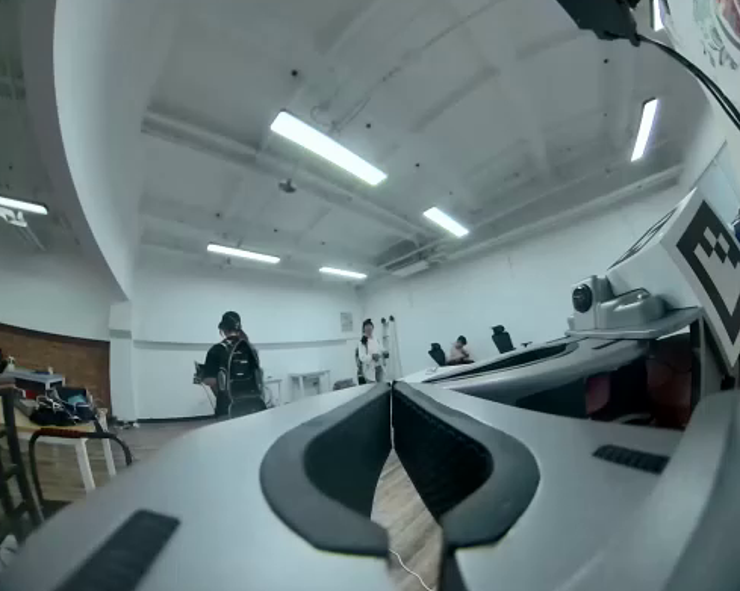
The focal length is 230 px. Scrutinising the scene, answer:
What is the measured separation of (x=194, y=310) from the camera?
4.117 meters

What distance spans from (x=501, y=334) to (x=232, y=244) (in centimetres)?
522.7

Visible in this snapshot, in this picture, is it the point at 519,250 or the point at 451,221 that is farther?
the point at 519,250

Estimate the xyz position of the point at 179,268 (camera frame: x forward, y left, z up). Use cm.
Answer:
(399.8, 391.5, 46.5)

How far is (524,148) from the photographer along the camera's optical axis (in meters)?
2.814

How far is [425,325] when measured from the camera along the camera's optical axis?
5616mm

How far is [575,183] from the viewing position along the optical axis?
302.4 centimetres

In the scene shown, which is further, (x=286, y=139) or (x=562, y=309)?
(x=562, y=309)

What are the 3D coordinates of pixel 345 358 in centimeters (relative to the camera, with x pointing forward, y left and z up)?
(652.9, 69.3, -181.9)

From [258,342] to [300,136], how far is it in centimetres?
453.0

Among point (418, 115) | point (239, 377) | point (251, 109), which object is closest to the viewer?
point (239, 377)

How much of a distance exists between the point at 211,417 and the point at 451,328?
5.473 metres

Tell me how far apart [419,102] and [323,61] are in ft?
3.959

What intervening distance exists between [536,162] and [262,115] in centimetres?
432.7

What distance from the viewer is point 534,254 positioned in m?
3.891

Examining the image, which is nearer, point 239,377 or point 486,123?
point 239,377

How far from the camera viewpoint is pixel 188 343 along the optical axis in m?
3.971

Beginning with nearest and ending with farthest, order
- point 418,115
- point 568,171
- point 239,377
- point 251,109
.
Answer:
point 239,377, point 251,109, point 418,115, point 568,171

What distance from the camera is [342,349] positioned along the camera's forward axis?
6533mm

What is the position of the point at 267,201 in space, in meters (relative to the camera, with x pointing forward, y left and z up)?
(3.380, 1.682, 1.483)

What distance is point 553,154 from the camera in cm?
287.7

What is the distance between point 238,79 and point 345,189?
208.3cm

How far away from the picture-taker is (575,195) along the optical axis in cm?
309.1
